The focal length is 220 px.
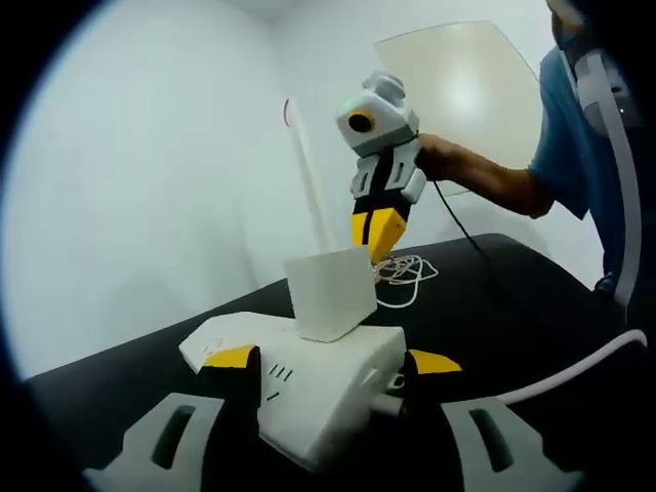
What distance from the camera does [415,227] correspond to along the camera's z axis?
74.0 centimetres

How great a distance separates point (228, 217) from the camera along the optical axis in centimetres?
56.9

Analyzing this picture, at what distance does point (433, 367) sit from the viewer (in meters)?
0.079

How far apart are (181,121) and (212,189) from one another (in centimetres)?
25.2

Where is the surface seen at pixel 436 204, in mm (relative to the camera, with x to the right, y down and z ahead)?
(362, -164, 691)

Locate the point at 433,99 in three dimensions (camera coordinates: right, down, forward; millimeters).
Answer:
(377, -570, 607)

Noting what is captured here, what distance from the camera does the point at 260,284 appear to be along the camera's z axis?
0.632 metres

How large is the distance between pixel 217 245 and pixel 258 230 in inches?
6.41

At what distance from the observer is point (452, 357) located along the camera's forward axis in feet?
0.408

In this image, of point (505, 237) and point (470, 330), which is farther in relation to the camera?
point (505, 237)

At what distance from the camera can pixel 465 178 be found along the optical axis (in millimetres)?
227

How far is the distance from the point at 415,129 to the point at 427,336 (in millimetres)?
198

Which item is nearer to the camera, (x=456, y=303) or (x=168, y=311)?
(x=456, y=303)

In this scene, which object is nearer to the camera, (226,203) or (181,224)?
(181,224)

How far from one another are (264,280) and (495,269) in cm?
60.6

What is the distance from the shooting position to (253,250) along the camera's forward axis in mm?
633

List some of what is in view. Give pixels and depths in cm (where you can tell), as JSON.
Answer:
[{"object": "black table", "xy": [533, 318]}, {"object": "white power strip", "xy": [308, 384], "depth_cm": 8.6}, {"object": "plug", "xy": [328, 295], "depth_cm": 11.7}]

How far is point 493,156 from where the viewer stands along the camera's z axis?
1.814 feet
